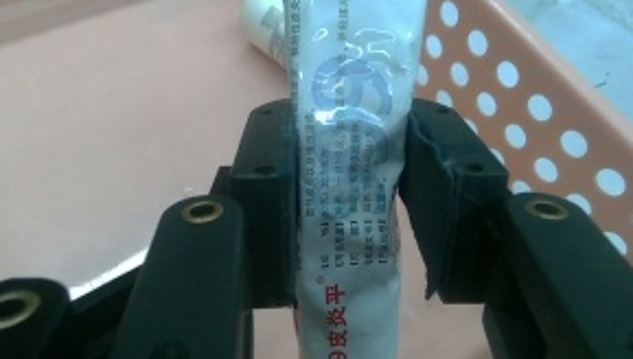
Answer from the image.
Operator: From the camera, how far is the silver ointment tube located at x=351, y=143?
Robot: 9.0 centimeters
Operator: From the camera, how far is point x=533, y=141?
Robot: 15.3 centimeters
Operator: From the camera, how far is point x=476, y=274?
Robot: 8.4 centimeters
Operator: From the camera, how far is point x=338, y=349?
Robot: 9.6 centimeters
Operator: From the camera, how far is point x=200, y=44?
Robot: 23.0 centimeters
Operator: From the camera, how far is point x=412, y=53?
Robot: 8.7 centimeters
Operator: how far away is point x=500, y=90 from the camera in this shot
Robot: 15.6 centimeters
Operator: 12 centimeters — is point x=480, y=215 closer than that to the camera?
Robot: yes
